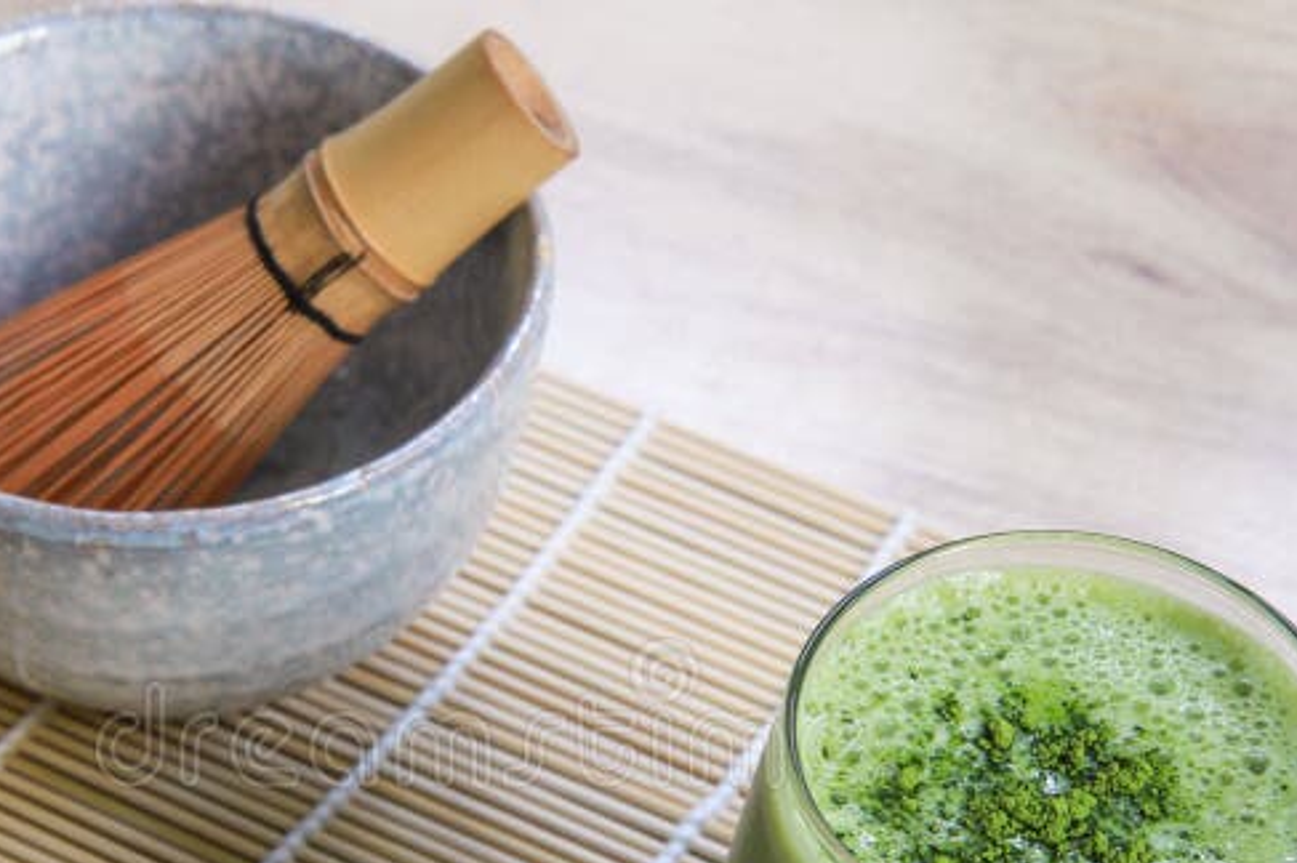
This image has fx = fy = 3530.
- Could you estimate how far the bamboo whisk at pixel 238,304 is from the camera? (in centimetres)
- approximately 53.8 centimetres
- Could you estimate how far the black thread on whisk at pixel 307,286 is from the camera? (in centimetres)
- approximately 53.4 centimetres
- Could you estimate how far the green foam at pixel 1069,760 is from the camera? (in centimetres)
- approximately 44.1 centimetres
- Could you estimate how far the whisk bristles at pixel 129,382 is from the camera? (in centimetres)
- approximately 54.5 centimetres
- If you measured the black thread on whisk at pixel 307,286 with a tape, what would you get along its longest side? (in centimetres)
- approximately 2.7 centimetres
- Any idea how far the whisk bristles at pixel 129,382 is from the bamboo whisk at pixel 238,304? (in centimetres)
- approximately 2.2 centimetres
